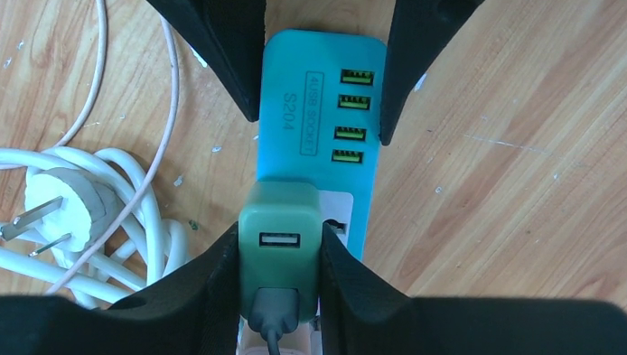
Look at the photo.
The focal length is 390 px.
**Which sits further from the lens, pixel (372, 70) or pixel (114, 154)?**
pixel (114, 154)

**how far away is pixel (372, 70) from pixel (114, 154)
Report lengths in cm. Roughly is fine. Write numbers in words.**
twelve centimetres

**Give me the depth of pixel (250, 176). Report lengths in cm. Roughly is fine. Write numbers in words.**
nineteen centimetres

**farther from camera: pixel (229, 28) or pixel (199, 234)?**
pixel (199, 234)

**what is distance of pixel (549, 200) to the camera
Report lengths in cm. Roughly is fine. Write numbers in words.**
twenty centimetres

